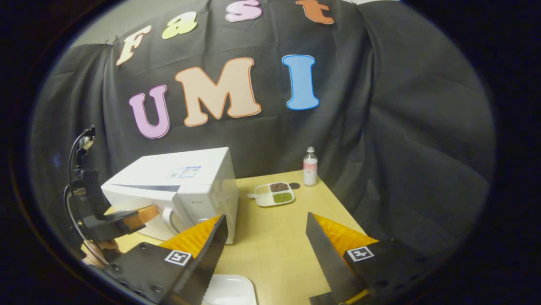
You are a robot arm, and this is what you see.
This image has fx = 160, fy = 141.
the point at <303, 258> distance from viewpoint ... 31.9 centimetres.
deeper of the bottle at <310, 167> and the oven at <181, 187> ... The bottle.
the point at <312, 98> depth ... 66.6 centimetres.
